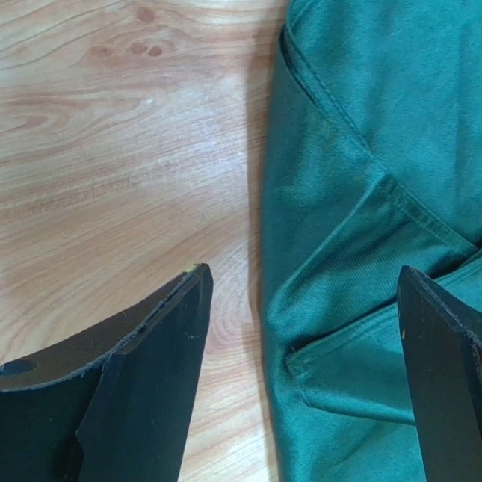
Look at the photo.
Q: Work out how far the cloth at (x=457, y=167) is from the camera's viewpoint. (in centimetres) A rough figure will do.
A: 23 centimeters
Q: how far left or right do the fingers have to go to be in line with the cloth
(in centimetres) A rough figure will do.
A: right 7 centimeters
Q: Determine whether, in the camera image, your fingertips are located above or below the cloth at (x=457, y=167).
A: below
